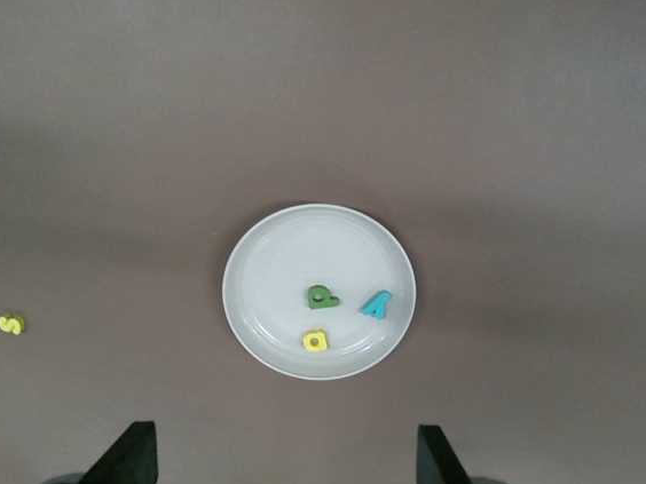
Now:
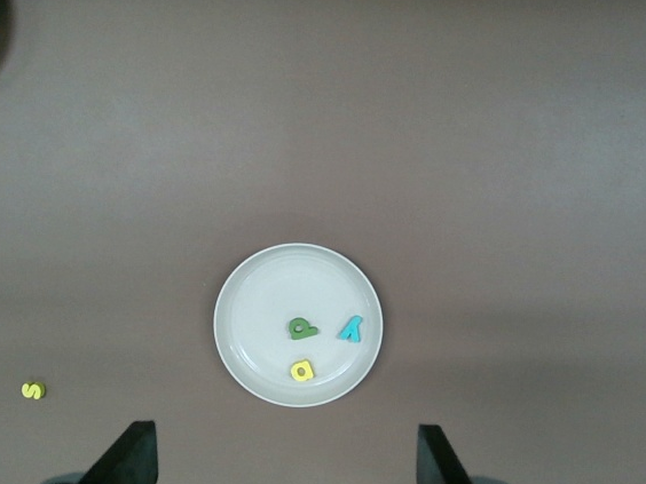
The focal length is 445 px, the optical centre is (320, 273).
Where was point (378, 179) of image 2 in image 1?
[439, 134]
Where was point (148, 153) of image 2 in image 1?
[153, 64]
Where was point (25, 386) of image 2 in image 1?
[3, 319]
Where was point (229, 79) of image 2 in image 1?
out of view
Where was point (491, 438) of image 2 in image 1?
[504, 427]
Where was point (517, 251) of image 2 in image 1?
[581, 240]
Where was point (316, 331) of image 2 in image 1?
[337, 302]
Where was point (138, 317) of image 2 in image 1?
[133, 262]
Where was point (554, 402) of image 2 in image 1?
[578, 400]
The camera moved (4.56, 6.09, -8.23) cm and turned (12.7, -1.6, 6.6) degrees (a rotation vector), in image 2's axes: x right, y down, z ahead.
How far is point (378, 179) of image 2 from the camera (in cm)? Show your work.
Match in image 1: (439, 134)
Lens distortion: small
Without the rotation = (439, 134) rotated by (-12.7, 1.6, -6.6) degrees = (436, 223)
Disparity in x = 436 - 378 = 58 px
Pixels from centre = 436 - 320 = 116 px
Depth = (focal length * move right - pixels from centre * move ahead) / disparity = (445 * 4.56 - 116 * (-8.23)) / 58 = (2029.2 - (-954.68)) / 58 = 2983.88 / 58 = 51.4 cm
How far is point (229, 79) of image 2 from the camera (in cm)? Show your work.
Match in image 1: out of view, so can't triangulate
Depth: about 50.5 cm
